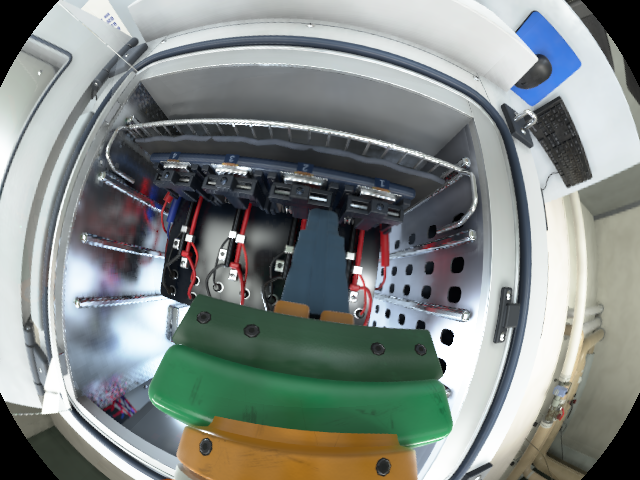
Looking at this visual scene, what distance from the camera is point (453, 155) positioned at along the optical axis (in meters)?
0.15

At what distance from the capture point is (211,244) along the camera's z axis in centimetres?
21.0

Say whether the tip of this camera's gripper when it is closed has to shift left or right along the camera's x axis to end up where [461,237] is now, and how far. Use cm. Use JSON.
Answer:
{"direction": "right", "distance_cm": 9.6}

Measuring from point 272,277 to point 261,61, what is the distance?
7.32 inches

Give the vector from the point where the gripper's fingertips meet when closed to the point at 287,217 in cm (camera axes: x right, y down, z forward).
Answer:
(-3.6, -0.7, 5.3)

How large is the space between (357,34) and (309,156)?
0.14 meters

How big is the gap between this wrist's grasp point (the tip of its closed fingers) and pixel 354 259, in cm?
7.1

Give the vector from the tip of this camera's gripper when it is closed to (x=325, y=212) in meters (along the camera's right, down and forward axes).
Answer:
(0.002, -0.004, -0.009)

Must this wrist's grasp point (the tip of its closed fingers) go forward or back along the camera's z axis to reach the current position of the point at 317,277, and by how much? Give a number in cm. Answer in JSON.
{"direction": "back", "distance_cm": 7.2}

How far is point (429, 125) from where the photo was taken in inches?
5.83

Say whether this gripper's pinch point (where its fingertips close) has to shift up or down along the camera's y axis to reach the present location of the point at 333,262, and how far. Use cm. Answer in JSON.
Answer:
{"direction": "down", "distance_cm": 2.7}

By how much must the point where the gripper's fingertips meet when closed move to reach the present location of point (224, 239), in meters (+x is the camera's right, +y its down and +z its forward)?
(-0.104, 0.016, 0.045)

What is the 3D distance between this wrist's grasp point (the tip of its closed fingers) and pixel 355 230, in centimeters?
5.4

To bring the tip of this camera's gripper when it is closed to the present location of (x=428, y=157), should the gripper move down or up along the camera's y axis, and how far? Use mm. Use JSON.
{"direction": "up", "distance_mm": 40}

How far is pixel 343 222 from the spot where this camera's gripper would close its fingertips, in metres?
0.06

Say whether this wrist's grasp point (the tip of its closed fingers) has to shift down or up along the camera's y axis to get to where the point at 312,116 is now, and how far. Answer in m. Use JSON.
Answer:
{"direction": "up", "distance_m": 0.095}

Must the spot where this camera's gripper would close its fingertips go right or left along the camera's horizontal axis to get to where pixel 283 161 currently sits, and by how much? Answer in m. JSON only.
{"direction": "left", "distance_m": 0.030}

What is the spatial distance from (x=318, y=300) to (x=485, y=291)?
103 mm

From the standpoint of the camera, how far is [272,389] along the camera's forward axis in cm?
4.0

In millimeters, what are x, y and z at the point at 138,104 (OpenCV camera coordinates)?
(-173, -130, 121)
